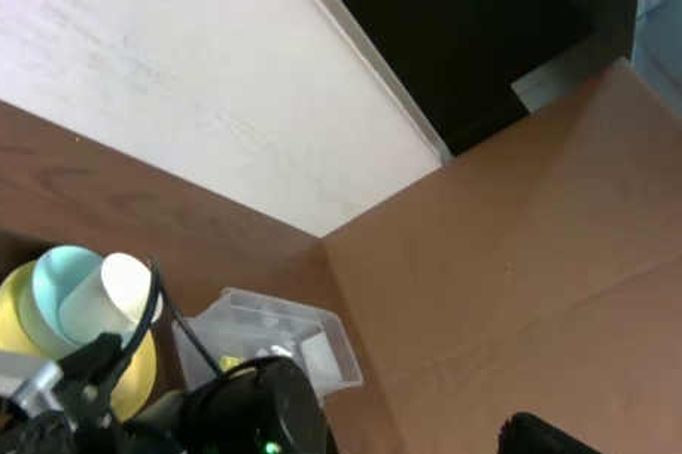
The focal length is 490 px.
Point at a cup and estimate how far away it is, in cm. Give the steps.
Position in the image: (104, 304)
Edge pixels: (72, 340), (146, 266)
Size in pixels = sqrt((146 - 72)^2 + (340 - 266)^2) = 105 px
Actual size: about 10.1 cm
Distance from the camera = focal length * actual size / size in pixels = 490 * 10.1 / 105 = 47.1 cm
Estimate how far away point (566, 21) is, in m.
1.000
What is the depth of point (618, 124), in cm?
96.7
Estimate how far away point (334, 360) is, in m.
0.822
